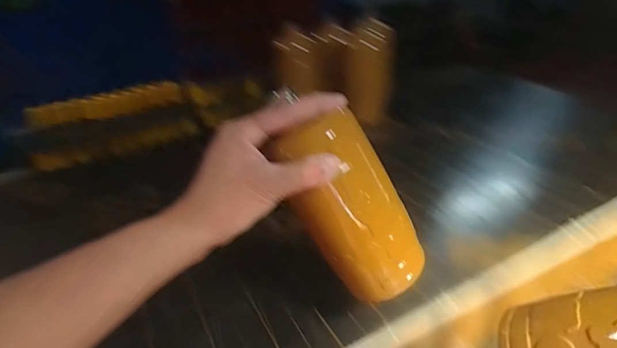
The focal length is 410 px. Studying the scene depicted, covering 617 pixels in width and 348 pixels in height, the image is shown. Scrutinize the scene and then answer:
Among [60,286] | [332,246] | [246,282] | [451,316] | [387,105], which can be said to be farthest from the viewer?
[387,105]

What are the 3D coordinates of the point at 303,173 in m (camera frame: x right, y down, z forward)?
(-0.004, -0.001, 0.289)

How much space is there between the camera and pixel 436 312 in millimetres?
411

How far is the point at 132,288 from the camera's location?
28.0cm

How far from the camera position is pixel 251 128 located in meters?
0.30

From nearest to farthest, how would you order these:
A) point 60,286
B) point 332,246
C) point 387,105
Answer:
point 60,286 → point 332,246 → point 387,105

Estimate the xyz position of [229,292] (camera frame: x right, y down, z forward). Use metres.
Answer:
(-0.085, 0.128, 0.443)

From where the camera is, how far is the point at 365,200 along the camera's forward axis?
0.32m

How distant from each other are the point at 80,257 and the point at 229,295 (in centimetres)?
19.4

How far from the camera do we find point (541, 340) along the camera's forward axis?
0.874 ft

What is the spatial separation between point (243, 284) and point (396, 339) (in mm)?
171

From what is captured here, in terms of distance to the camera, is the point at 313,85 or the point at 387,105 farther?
the point at 387,105

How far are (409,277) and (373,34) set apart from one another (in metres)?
0.61

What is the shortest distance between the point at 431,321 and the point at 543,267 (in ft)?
0.50

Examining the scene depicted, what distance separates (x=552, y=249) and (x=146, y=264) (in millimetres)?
430

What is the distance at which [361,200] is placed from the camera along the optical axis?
0.32 meters

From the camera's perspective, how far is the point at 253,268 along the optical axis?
0.46 metres

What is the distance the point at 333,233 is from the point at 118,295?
0.16 m

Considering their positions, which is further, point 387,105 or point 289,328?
point 387,105

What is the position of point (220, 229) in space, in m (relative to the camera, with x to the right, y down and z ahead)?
(-0.063, 0.039, 0.291)

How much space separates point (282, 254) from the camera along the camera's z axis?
478 millimetres

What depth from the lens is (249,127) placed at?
0.30 m

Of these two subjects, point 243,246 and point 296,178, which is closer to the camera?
point 296,178
